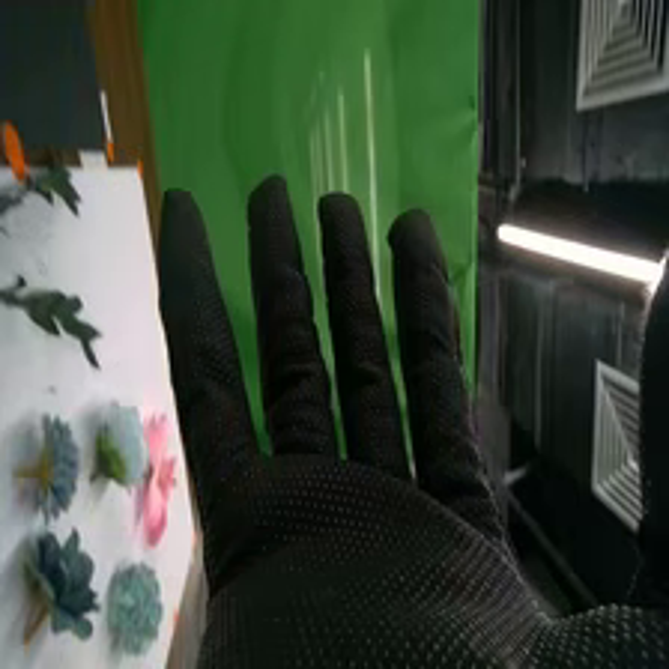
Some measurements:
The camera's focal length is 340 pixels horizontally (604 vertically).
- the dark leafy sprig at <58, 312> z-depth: 25.8 cm
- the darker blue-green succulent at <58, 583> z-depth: 22.8 cm
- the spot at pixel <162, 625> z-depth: 37.8 cm
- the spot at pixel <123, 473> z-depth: 30.6 cm
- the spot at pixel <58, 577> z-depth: 22.8 cm
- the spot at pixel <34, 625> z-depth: 21.5 cm
